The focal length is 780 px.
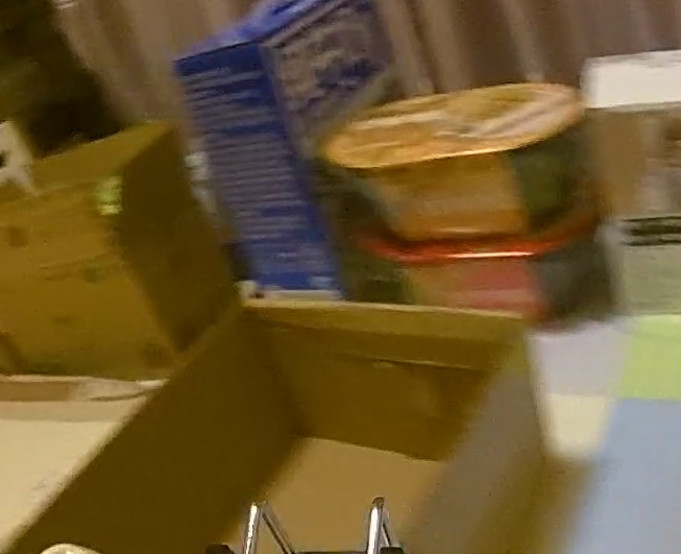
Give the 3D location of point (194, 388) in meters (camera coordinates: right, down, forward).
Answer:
(-0.097, 0.073, 0.508)

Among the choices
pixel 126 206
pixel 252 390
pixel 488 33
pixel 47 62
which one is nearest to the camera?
pixel 252 390

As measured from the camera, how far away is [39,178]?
152.4cm

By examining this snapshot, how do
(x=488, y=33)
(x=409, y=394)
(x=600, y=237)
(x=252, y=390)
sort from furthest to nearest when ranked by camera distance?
1. (x=488, y=33)
2. (x=600, y=237)
3. (x=252, y=390)
4. (x=409, y=394)

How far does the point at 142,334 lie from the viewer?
133.5cm

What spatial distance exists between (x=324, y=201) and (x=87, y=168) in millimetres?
852

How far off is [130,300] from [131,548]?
88.1cm

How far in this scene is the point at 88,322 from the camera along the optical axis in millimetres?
1362

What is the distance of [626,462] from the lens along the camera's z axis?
482 millimetres

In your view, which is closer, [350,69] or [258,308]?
[258,308]

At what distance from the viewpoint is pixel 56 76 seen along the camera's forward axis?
1943 mm

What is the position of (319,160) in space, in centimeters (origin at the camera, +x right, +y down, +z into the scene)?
(-1.7, -9.7, 64.2)

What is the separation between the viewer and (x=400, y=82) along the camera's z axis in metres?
0.78

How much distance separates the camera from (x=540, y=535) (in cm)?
45.5

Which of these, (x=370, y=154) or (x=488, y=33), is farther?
(x=488, y=33)

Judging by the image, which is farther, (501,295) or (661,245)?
(501,295)

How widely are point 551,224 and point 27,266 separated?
3.421 ft

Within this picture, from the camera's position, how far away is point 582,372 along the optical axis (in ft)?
1.88

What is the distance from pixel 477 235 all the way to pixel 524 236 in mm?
37

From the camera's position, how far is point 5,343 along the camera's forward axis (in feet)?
4.86

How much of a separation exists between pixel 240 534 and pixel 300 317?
163 millimetres

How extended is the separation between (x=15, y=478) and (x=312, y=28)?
90.6 cm

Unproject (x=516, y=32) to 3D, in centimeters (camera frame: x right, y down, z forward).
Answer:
(35.1, -49.3, 148.5)
